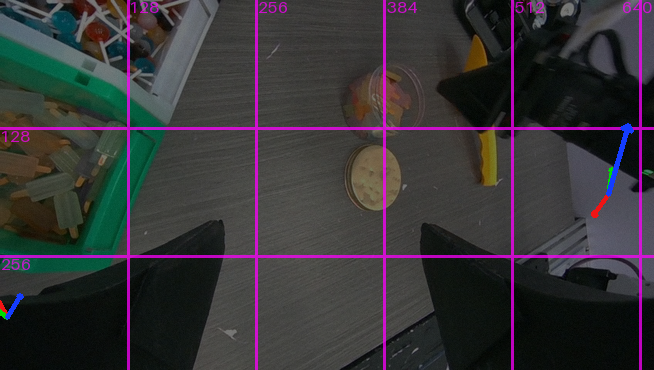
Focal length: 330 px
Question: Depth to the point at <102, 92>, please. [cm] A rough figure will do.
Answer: 21

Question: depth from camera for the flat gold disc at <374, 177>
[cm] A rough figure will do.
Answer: 41

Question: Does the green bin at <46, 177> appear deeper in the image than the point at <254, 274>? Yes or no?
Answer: no

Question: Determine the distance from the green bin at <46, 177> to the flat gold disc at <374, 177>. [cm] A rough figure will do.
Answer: 31

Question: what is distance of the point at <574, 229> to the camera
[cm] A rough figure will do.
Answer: 74

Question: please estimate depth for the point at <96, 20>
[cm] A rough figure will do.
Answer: 24

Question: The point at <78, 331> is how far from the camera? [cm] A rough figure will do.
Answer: 6

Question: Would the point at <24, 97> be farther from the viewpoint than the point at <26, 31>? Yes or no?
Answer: yes

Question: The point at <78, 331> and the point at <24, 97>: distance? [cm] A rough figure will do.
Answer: 25

